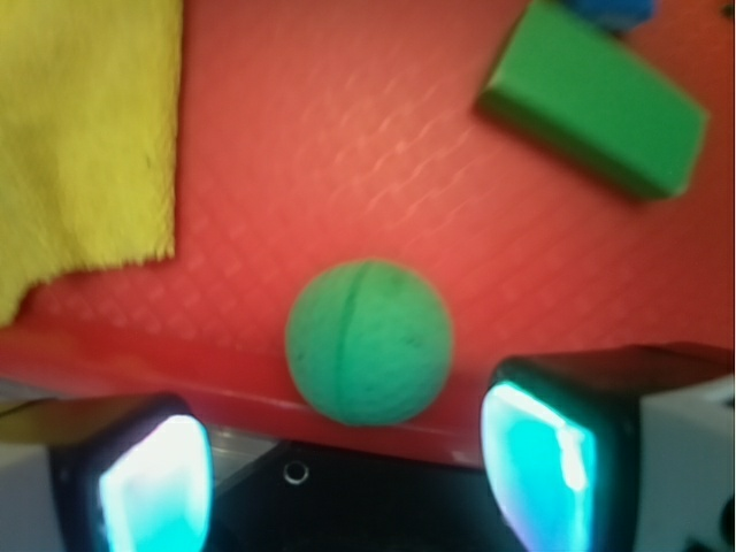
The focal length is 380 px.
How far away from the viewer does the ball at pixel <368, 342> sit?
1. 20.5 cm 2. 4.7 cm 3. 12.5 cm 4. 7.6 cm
4. 7.6 cm
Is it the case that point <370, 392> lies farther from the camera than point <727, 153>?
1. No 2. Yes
1. No
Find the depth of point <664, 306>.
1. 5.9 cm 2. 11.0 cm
2. 11.0 cm
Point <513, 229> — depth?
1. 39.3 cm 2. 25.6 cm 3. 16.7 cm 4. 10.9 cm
4. 10.9 cm
